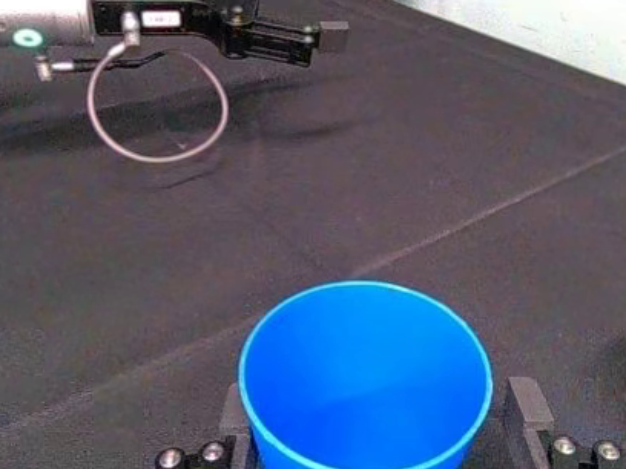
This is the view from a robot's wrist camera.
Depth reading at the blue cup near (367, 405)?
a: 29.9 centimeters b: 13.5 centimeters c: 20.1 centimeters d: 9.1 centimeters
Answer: c
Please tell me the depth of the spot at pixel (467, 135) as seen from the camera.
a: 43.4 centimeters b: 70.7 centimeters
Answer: a
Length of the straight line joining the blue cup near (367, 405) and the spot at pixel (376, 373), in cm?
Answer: 1.4 centimeters
